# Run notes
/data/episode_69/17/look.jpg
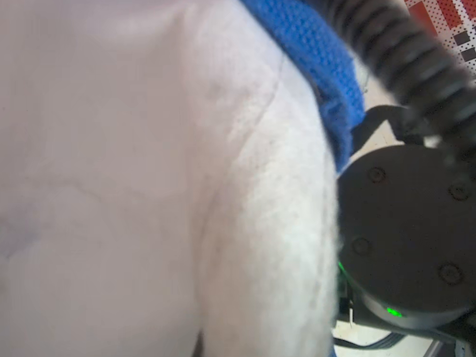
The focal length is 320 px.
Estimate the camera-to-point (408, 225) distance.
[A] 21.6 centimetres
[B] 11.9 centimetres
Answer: B
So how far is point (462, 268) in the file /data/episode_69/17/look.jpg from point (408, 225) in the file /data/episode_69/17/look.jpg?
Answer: 1.8 centimetres
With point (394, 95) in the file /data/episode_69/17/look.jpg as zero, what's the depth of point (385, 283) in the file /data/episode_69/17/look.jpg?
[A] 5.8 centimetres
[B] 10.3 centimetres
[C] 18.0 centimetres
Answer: A
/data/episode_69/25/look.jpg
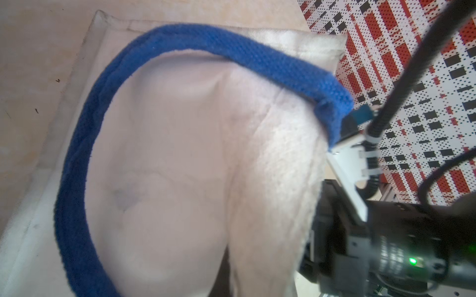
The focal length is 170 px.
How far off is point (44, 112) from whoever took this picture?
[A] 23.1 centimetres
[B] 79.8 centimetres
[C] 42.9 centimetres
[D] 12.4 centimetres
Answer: A
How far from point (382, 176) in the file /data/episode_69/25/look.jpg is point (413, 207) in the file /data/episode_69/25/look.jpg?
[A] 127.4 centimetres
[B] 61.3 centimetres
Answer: B
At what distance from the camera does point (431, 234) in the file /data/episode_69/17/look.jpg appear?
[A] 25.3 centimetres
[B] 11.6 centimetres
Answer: B
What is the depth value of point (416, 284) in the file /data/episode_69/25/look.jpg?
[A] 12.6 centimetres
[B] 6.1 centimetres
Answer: A
